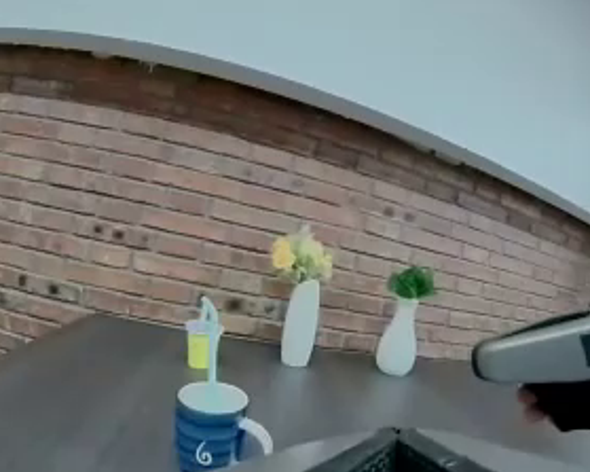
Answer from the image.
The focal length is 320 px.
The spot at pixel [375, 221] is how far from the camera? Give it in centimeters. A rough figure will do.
96 cm or so.
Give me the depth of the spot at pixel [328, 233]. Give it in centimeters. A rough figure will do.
About 94 cm from the camera.
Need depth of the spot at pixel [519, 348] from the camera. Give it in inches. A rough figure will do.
Around 6 in.
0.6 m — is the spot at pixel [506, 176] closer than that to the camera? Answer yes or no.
No
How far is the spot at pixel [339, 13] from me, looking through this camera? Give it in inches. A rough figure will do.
The camera is 33 in from the spot at pixel [339, 13].
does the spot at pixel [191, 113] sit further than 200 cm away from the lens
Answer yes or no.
No
